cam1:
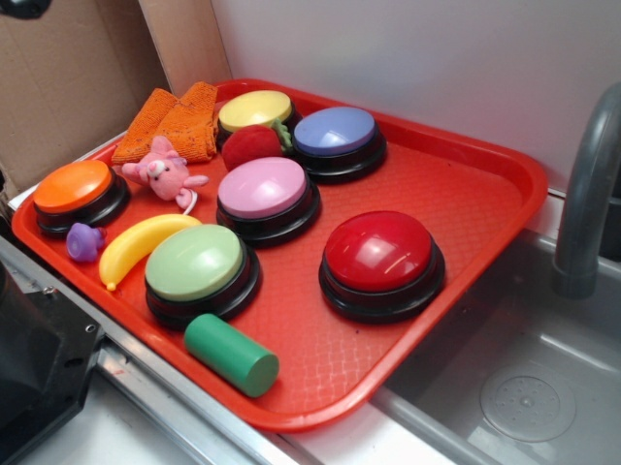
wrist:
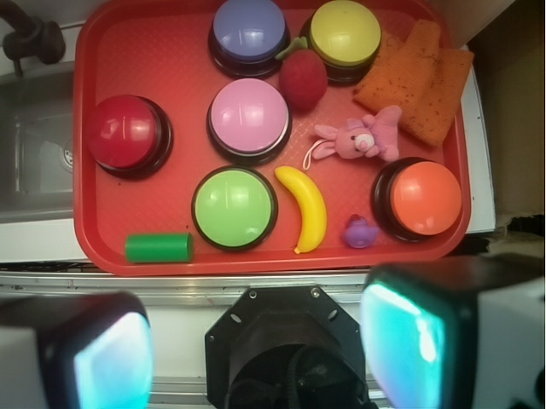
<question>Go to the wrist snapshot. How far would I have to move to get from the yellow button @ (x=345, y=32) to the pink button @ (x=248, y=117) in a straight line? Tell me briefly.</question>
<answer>Straight line: 131 mm.</answer>
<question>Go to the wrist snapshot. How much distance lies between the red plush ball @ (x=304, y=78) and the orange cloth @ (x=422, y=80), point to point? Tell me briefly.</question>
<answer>Close to 124 mm.</answer>
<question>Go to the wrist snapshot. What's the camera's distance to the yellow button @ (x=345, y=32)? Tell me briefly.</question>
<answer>About 271 mm from the camera.</answer>
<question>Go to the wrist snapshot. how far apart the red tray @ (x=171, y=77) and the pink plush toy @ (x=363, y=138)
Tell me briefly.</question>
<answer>They're about 212 mm apart.</answer>
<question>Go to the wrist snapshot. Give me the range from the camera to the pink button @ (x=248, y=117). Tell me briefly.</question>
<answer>Approximately 268 mm.</answer>
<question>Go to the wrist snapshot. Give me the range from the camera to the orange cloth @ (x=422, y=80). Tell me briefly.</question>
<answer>275 mm, roughly.</answer>
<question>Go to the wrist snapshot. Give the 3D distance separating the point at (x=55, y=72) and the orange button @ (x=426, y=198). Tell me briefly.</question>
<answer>My estimate is 429 mm.</answer>
